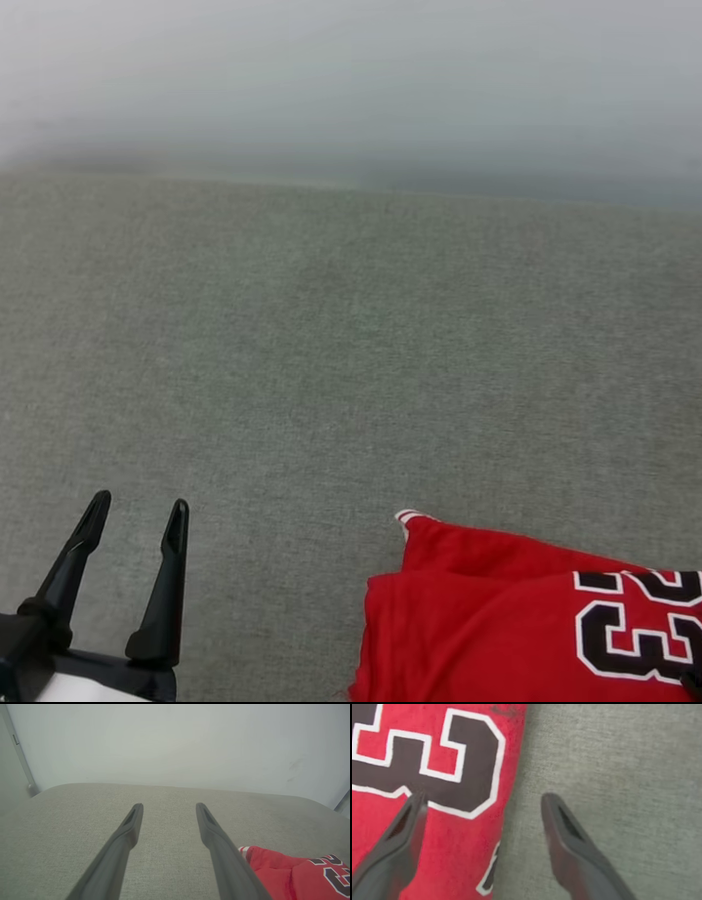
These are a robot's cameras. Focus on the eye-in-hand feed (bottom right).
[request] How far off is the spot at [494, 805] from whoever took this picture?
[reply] roughly 4.7 in
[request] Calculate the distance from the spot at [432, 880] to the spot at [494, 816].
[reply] roughly 1.7 in
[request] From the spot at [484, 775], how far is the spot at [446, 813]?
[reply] roughly 0.9 in
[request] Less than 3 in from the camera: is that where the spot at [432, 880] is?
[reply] no
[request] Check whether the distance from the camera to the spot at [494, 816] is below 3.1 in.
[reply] no
